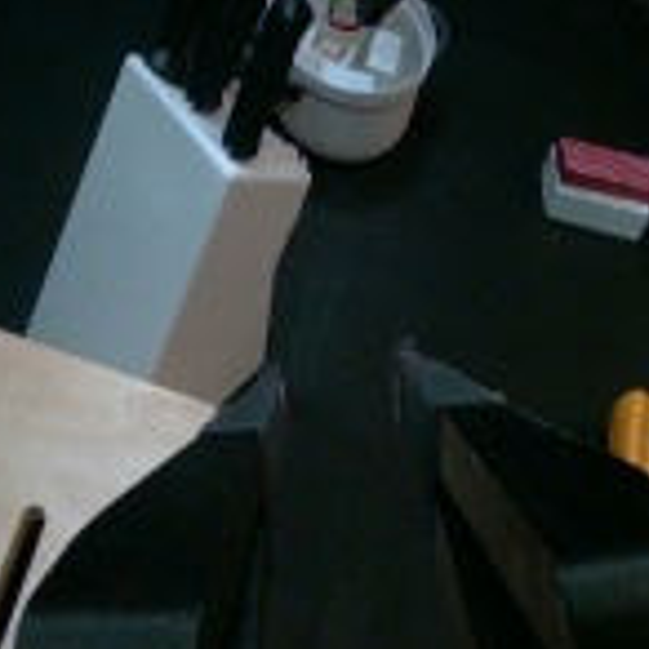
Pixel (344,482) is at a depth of 36.9 cm.
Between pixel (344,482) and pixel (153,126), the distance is 16.9 cm.
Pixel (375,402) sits 39.3 cm from the camera.
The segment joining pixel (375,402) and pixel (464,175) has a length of 16.1 cm.
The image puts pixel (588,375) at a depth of 42.8 cm.
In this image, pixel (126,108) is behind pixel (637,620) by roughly 22.0 cm.
